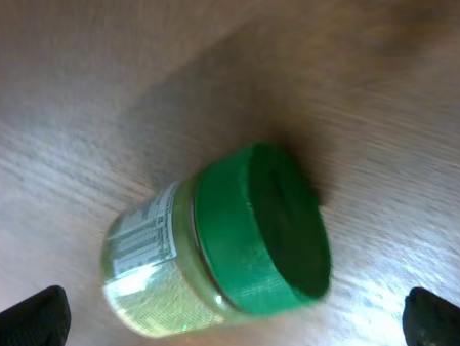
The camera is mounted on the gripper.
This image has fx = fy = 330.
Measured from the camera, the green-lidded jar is 0.116 m away.
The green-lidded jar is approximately 0.058 m in width.
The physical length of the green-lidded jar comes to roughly 0.101 m.
